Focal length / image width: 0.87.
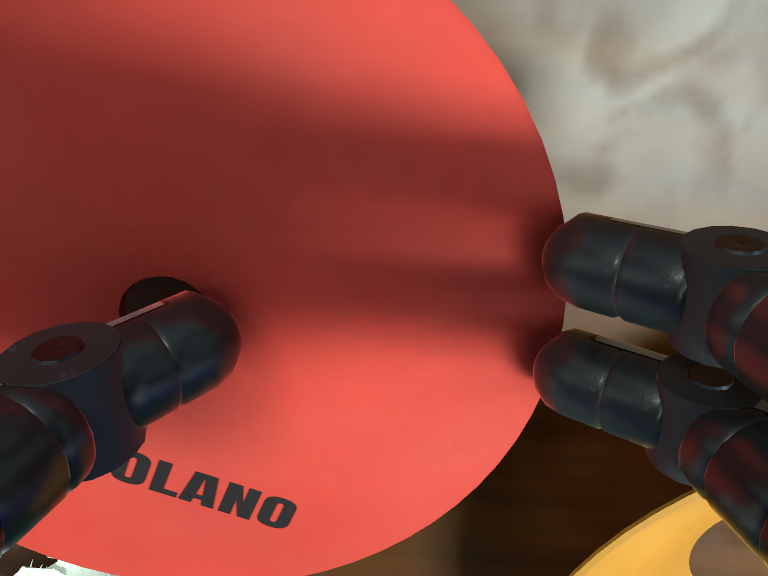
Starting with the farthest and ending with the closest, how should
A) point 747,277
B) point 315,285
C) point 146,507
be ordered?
point 146,507 > point 315,285 > point 747,277

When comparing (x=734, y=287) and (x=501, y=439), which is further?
(x=501, y=439)

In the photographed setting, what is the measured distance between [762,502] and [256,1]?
0.329 ft

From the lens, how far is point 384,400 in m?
0.135

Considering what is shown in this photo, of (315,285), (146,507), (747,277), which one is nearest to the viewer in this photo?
(747,277)

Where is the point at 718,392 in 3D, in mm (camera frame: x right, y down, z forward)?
(52, 16, 104)

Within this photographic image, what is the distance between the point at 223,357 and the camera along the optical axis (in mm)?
114

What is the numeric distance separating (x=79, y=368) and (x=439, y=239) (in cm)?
6.2

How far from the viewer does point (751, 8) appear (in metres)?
0.151

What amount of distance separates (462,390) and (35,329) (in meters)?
0.083

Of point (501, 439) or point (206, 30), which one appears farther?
point (501, 439)

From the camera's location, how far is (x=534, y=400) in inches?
5.33

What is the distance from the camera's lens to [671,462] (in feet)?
0.357

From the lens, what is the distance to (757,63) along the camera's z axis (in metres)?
0.156

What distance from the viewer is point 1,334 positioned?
128 mm

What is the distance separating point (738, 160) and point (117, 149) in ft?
0.472

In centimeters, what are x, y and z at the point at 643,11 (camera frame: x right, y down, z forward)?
(5.8, -6.2, 15.1)

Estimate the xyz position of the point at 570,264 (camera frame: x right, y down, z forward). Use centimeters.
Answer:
(3.0, -0.4, 10.7)

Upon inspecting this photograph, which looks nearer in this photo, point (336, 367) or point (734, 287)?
point (734, 287)

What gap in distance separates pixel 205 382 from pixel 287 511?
0.050m

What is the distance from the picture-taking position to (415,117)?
109 mm

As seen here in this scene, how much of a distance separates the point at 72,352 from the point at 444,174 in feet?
0.213

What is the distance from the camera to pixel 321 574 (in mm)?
236
